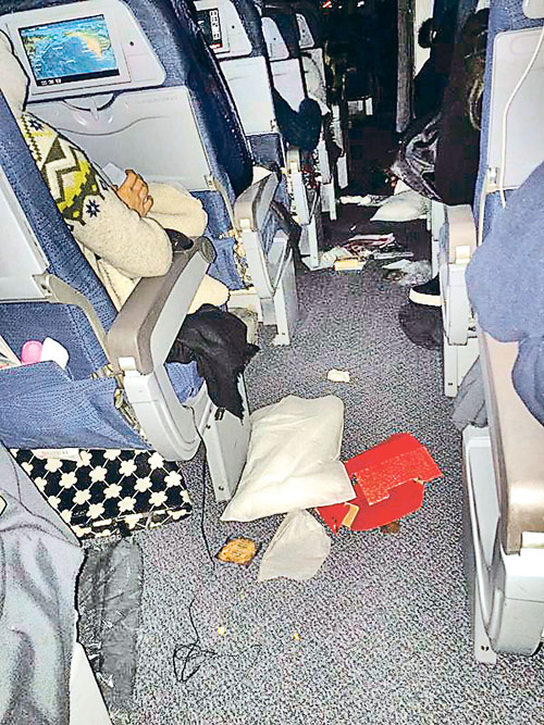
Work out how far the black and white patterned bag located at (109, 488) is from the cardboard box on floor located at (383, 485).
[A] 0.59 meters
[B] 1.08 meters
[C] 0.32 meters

[A]

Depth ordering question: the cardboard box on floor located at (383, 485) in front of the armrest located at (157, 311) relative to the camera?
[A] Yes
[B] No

[B]

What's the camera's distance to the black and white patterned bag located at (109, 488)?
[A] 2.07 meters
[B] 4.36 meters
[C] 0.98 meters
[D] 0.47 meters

[A]

